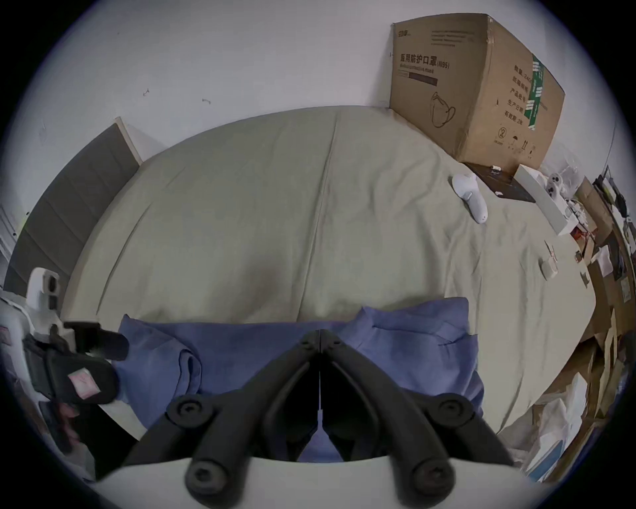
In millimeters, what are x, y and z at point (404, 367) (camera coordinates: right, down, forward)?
(82, 107, 145)

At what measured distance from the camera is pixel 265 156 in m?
0.433

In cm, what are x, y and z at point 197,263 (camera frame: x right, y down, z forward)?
(-19.3, 1.4, 26.2)

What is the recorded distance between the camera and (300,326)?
0.194m

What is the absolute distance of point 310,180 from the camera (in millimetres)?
354

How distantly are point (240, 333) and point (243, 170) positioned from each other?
38.0 cm

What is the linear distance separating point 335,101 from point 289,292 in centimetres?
96.5

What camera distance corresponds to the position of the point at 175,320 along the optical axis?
0.687 feet

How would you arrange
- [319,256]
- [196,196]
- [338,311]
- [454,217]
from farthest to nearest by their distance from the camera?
1. [196,196]
2. [454,217]
3. [319,256]
4. [338,311]

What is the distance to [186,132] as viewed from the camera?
2.393 feet

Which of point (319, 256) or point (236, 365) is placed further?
point (319, 256)

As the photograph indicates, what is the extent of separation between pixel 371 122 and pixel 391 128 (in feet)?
0.270

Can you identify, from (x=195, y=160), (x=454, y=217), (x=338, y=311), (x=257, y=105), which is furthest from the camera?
(x=257, y=105)

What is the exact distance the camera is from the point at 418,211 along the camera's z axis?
291 mm

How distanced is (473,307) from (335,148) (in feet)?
1.469

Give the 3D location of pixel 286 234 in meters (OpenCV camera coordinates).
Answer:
(-0.047, -0.031, 0.280)

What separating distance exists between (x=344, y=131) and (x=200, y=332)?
61.9 cm

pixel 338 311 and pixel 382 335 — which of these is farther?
pixel 338 311

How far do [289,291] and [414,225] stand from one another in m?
0.216

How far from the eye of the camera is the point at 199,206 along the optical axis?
1.129 feet

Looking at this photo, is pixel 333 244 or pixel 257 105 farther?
pixel 257 105

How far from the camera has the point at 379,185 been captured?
33.3cm

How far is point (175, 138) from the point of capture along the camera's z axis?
733 mm
